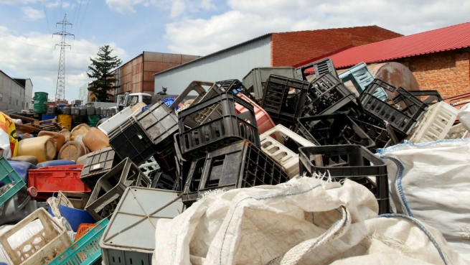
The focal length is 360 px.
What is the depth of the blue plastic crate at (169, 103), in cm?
696.9
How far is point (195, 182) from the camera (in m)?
2.750
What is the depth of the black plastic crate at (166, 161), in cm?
380.5
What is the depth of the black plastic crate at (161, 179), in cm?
389.6
